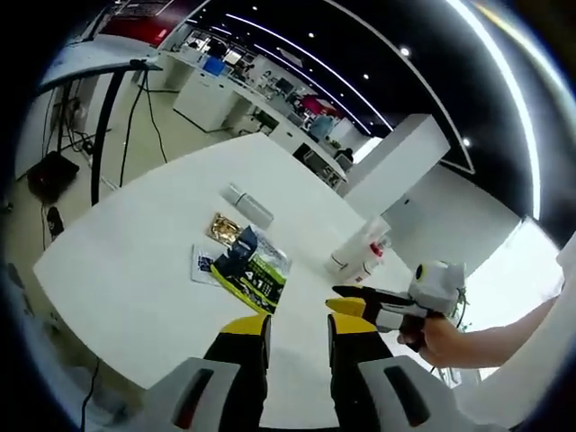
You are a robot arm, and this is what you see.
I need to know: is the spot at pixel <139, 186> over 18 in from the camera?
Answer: no
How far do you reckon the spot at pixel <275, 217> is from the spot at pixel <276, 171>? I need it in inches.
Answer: 11.7 in
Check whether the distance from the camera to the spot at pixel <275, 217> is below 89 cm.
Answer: yes
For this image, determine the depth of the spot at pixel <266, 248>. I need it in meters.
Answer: 0.360 m
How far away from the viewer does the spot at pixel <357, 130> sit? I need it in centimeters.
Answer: 525.7 cm
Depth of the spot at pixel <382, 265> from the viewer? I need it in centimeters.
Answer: 87.9 cm
